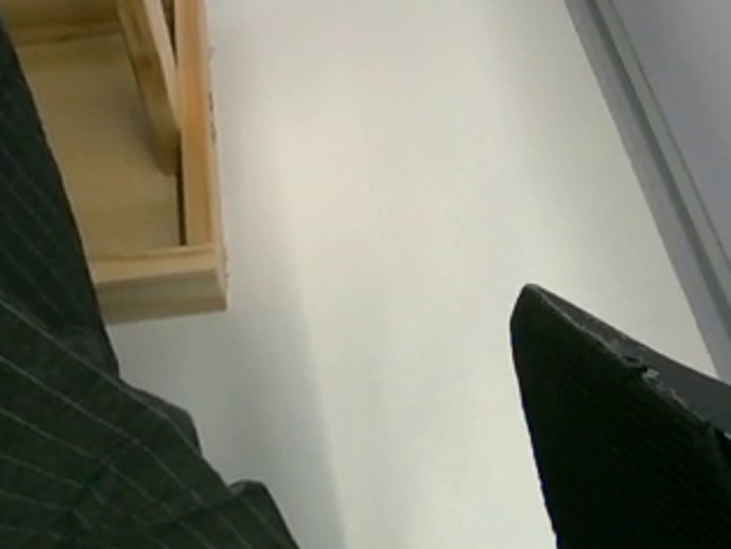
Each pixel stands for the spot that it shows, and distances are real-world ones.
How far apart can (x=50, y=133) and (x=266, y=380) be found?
224 mm

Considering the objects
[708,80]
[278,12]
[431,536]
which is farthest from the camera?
[278,12]

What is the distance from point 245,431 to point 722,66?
0.337 metres

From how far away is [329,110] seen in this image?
0.591 metres

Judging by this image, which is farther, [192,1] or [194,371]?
[192,1]

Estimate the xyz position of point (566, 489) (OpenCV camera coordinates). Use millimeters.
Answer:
(27, 29, 134)

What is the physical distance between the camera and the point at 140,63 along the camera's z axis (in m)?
0.464

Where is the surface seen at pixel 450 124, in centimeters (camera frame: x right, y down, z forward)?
(5.3, -9.6, 58.7)

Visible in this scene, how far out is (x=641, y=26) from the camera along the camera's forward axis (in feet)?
2.012

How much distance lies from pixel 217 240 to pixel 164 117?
8.1 cm

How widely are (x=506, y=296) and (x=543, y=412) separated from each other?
39.1cm

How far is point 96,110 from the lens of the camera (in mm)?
583

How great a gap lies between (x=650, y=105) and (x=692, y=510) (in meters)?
0.531

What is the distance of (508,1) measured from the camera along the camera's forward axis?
2.090 feet

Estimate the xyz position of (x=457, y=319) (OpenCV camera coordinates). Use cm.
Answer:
(5.0, 2.4, 52.4)

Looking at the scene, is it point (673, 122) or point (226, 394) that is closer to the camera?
point (226, 394)

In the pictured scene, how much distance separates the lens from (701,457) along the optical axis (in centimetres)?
9.6

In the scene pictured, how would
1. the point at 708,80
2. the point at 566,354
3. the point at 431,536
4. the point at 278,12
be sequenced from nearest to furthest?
1. the point at 566,354
2. the point at 431,536
3. the point at 708,80
4. the point at 278,12

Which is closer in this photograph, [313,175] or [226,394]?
[226,394]

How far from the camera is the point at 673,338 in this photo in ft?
1.710

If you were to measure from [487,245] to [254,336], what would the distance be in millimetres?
145

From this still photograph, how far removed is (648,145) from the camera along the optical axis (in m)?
0.582

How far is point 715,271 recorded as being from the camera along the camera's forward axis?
0.538 m
